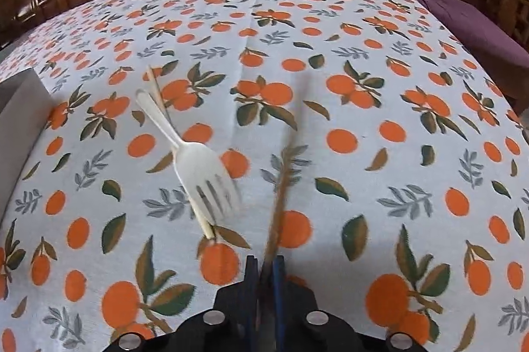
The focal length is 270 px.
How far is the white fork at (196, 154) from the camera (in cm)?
14.8
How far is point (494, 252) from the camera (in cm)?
12.6
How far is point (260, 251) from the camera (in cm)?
13.6
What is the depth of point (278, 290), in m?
0.10
